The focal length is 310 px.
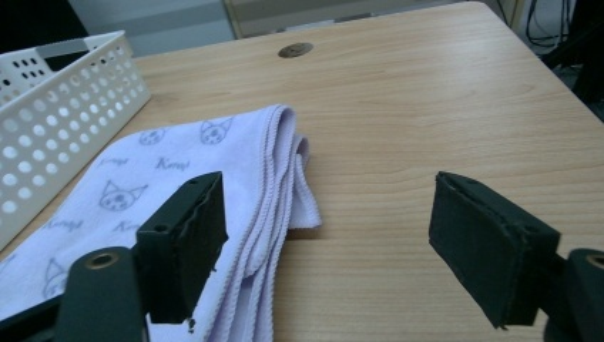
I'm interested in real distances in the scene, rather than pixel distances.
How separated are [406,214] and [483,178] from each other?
2.18 inches

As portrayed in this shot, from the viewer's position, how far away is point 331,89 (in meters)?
0.318

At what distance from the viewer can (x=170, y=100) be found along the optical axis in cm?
38.4

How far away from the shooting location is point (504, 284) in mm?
67

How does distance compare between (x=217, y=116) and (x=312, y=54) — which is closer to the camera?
(x=217, y=116)

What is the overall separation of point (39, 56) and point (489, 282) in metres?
0.528

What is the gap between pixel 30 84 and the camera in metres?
0.422

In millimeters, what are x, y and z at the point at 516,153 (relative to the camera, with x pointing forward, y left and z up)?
(201, -141, 11)

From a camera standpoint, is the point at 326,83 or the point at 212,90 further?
the point at 212,90

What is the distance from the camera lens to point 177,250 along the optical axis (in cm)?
6.7

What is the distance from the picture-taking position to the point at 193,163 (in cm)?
22.2

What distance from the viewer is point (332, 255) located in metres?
0.173

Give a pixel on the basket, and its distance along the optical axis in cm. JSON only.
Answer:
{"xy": [43, 107], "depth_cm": 26.7}

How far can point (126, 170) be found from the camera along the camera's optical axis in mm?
223

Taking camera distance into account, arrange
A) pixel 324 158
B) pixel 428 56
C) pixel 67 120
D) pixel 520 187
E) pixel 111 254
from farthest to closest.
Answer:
pixel 428 56 > pixel 67 120 > pixel 324 158 > pixel 520 187 > pixel 111 254

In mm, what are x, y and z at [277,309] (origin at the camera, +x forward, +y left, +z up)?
(157, 12, -71)

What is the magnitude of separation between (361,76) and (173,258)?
0.977ft

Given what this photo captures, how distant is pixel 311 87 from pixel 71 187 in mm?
250
